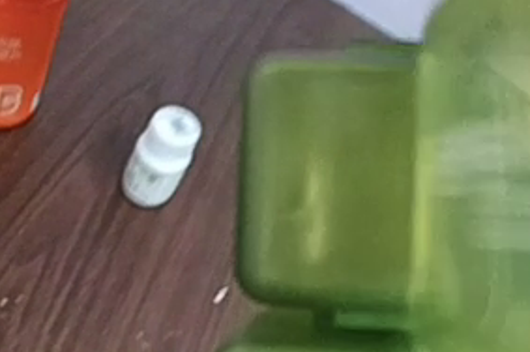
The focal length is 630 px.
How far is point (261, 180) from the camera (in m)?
0.064
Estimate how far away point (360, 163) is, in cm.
6.2
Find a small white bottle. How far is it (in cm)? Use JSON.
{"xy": [161, 158], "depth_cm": 31.0}
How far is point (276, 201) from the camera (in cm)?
6.3
